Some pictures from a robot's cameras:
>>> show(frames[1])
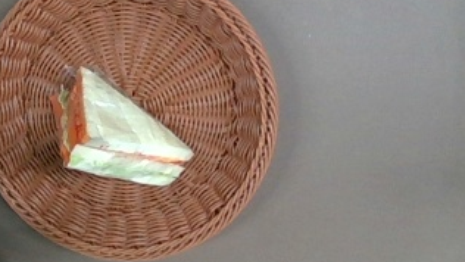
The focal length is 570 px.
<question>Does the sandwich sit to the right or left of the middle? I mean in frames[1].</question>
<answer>Left.</answer>
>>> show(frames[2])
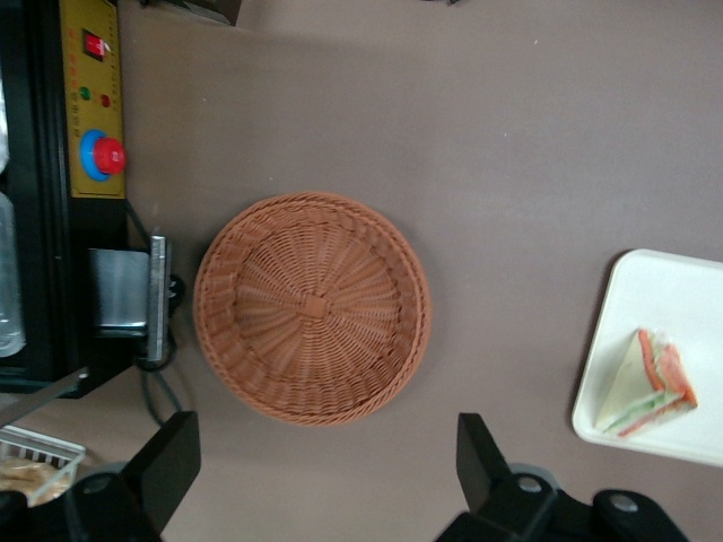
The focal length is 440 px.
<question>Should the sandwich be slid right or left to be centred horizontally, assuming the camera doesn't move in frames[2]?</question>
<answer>Left.</answer>
